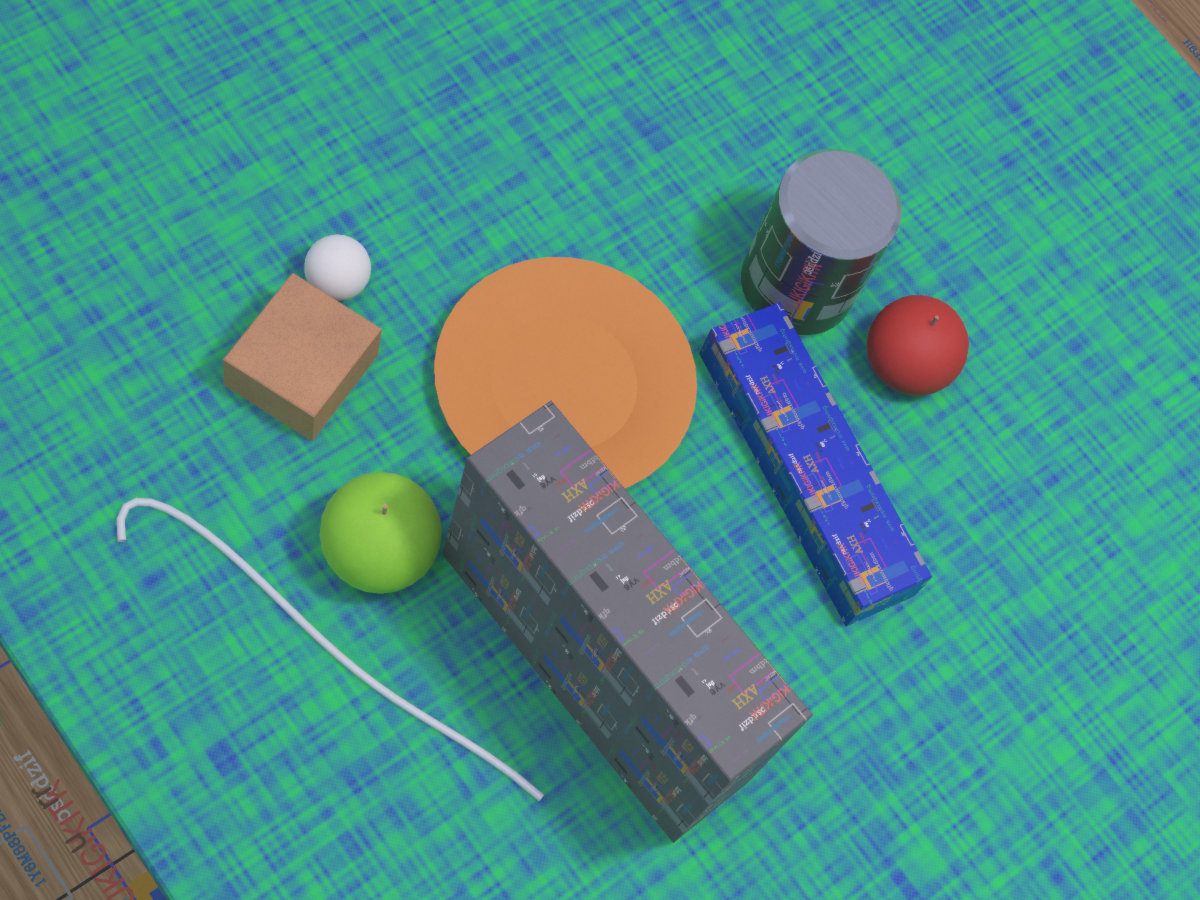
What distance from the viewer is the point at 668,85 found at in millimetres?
1318

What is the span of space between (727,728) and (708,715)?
0.01 metres

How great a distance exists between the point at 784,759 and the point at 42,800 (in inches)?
39.15

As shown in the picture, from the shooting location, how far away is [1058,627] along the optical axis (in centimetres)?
121.2

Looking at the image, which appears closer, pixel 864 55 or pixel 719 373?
pixel 719 373

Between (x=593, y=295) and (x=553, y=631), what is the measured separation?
0.25m

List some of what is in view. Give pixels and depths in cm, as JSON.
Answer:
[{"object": "can", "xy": [821, 238], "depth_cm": 116.2}]

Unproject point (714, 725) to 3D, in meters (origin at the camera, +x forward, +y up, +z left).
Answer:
(0.997, -0.137, -0.057)

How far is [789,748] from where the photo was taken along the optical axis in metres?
1.16

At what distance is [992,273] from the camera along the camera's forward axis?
1301mm

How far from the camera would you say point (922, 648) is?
1.19m

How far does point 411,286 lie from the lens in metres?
1.23

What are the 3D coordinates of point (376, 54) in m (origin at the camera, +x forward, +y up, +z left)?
(1.292, 0.255, 0.144)

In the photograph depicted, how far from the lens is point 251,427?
1.18 metres

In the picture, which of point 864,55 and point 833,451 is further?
point 864,55

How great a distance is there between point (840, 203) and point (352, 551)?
0.35m

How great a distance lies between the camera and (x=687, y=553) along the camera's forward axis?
119.2 cm
